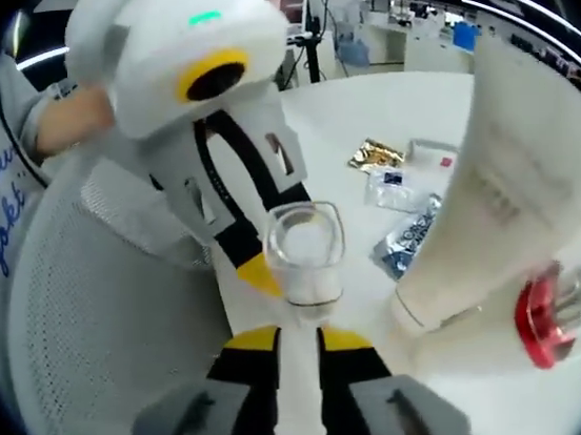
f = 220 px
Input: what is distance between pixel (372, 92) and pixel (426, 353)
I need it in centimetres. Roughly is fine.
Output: 48
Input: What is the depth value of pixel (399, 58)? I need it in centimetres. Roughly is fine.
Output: 248
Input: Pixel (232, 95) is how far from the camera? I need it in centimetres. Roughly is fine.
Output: 9
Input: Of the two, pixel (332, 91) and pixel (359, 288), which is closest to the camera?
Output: pixel (359, 288)
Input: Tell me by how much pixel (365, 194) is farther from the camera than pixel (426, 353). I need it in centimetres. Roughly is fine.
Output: 11
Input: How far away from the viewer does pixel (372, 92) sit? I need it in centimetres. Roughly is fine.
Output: 41
